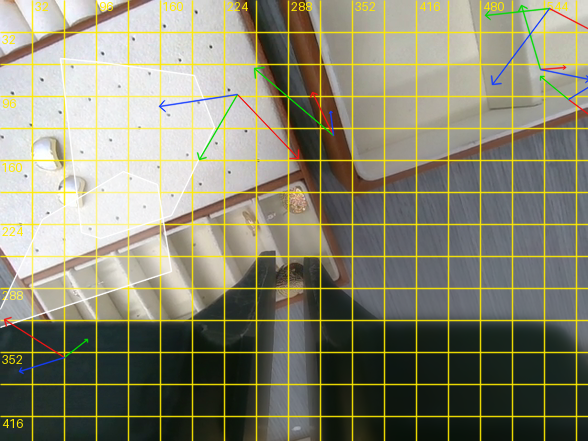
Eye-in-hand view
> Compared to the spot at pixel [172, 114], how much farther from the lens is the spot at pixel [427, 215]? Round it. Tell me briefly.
Approximately 0.04 m.
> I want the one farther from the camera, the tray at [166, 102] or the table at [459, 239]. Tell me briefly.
The table lies farther out.
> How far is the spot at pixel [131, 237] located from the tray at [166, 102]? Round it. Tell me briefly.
Approximately 0.07 m.
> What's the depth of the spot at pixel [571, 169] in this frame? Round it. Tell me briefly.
Maybe 0.19 m.
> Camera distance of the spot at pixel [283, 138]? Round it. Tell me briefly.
0.16 m, roughly.
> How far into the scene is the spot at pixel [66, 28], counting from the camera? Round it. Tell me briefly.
It's roughly 0.15 m from the lens.
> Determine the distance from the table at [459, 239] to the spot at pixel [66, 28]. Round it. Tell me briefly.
approx 0.22 m
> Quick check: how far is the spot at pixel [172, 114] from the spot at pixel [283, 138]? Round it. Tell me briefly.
Looks like 0.05 m.
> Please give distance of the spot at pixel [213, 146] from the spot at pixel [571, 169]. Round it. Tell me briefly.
~0.19 m
